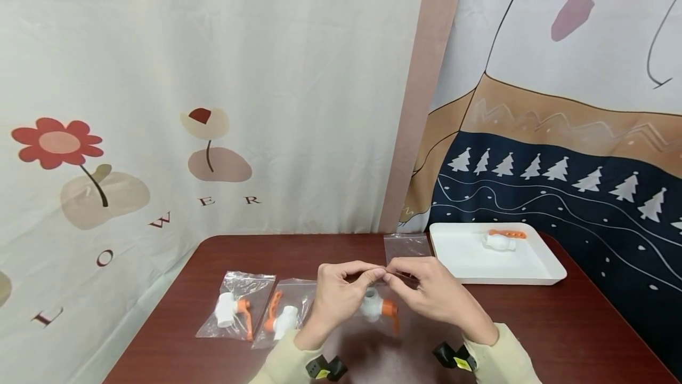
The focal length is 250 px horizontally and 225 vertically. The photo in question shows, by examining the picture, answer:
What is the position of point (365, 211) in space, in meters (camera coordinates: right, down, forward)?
(0.040, 0.059, 0.674)

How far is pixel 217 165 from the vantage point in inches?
23.06

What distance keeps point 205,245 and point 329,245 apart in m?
0.366

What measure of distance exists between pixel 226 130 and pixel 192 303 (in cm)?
44.6

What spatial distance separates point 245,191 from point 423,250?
19.65 inches

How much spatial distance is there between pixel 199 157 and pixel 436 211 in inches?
24.00

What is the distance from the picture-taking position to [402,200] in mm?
638

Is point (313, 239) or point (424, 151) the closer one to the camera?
point (424, 151)

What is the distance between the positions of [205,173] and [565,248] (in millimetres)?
915

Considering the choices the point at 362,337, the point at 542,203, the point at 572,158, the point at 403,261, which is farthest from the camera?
the point at 542,203

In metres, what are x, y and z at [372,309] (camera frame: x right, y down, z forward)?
(0.036, 0.217, 0.417)

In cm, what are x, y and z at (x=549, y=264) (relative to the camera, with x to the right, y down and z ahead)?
(48.4, 19.8, 61.2)

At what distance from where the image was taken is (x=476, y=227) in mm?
698

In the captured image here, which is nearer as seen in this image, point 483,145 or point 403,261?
point 403,261

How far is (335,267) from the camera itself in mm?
370

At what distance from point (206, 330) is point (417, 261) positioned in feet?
1.473

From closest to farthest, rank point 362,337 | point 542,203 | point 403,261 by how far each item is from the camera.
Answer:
point 403,261
point 362,337
point 542,203

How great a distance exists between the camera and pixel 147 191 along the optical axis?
21.17 inches

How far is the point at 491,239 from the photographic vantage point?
64.6 centimetres

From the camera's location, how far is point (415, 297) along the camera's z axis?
33.9cm

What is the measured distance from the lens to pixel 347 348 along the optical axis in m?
0.482

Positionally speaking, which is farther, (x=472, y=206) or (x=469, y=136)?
(x=472, y=206)

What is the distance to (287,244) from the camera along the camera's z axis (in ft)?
2.373
